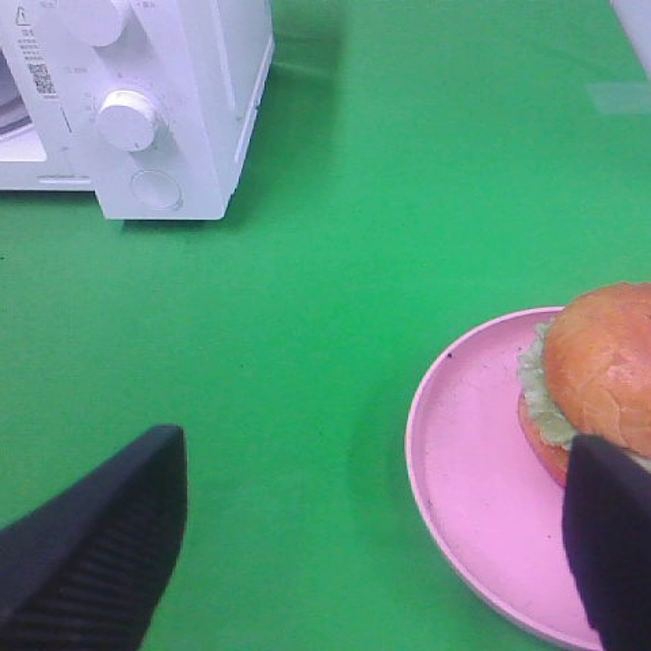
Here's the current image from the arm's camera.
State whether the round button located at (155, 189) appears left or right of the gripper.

Looks like left.

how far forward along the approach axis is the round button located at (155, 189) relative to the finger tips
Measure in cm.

Roughly 39.4 cm.

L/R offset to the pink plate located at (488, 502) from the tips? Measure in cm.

6.2 cm right, roughly.

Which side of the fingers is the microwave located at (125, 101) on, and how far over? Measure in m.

Roughly 0.156 m left for the microwave located at (125, 101).

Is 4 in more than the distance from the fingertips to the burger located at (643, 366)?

no

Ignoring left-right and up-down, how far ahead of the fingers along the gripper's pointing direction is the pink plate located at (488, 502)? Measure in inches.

The pink plate located at (488, 502): 8.1 in.

